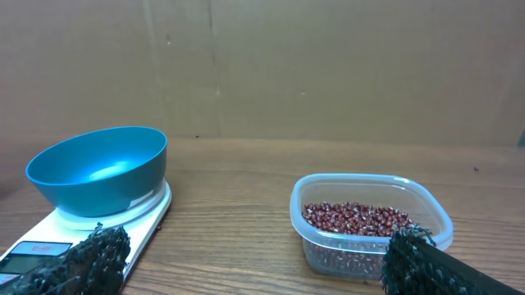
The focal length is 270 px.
**What vertical correction in the tool frame aligns the tool tip with the container at <343, 255>?**
Down 5.1 inches.

**How much more forward travel do the fingers need to be level with the container at <343, 255>?**
4.6 inches.

**What's the along-axis gap between the gripper tips and the bowl at <99, 169>?**
11.5 inches.

**how far from the white scale at <64, 229> are the gripper tips right now**
13.9 inches.

**Q: lateral offset of the container at <343, 255> from the end effector's fingertips.**
Right 3.1 inches.

**Q: lateral offset of the bowl at <99, 169> from the end effector's fingertips.**
Left 10.1 inches.

